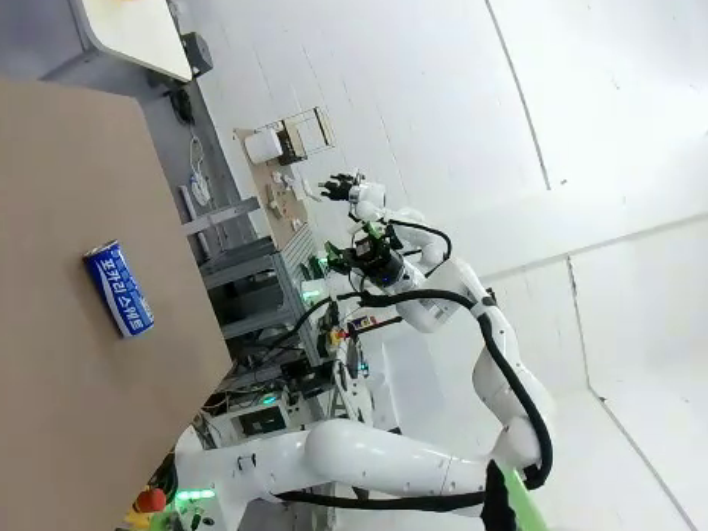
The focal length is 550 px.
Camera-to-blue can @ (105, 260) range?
71.2 centimetres.
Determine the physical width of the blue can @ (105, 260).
5.1 centimetres.
